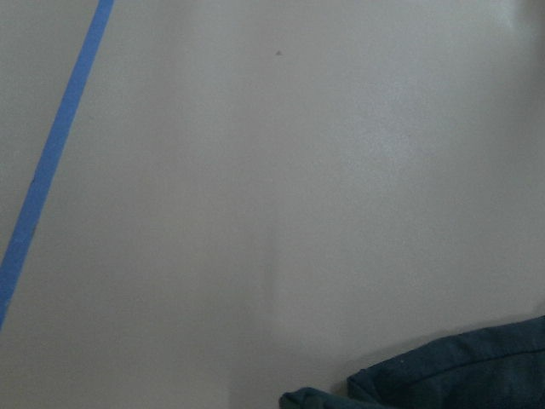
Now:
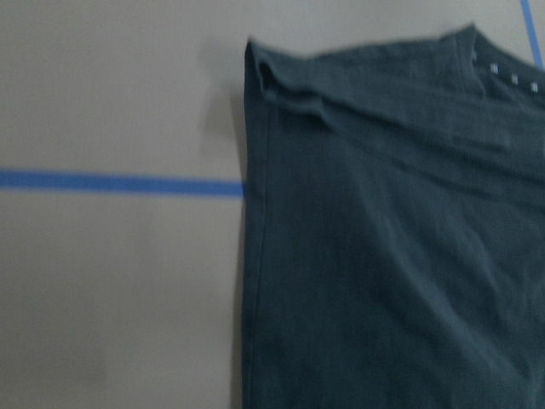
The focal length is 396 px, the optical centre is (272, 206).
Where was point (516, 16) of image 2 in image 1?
out of view
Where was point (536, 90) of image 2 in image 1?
out of view
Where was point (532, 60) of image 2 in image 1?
out of view
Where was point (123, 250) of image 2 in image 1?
out of view
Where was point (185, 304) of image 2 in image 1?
out of view
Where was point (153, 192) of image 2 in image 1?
out of view
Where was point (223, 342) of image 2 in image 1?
out of view
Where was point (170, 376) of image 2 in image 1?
out of view
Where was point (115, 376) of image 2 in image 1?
out of view
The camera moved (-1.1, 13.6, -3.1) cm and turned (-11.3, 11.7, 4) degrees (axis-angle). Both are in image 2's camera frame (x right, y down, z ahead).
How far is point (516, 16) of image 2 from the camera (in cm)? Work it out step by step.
Match in image 1: out of view, so can't triangulate
Depth ≈ 33.4 cm
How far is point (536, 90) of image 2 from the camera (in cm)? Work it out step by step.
Match in image 1: out of view, so can't triangulate
Depth ≈ 31.6 cm
